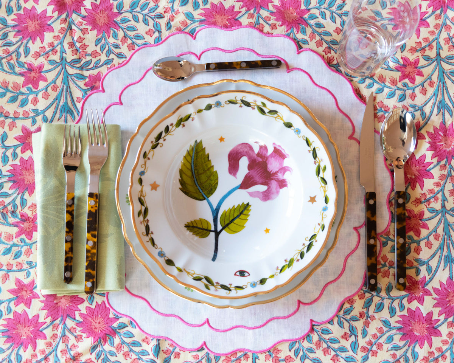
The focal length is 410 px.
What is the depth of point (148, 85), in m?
0.50
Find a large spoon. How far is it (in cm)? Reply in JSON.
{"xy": [399, 155], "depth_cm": 49.0}
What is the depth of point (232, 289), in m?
0.46
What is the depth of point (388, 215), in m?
0.49
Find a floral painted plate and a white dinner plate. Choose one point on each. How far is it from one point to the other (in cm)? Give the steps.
Floral painted plate: at (232, 194), depth ≈ 48.4 cm
White dinner plate: at (127, 207), depth ≈ 46.2 cm
Gap in the image plane ≈ 12.1 cm
Depth gap = 48.4 - 46.2 = 2.2 cm
Total distance = √(gap in the image plane² + depth gap²) = √(12.1² + 2.2²) = 12.3 cm
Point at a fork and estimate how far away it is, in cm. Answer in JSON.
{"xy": [94, 195], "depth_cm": 47.1}
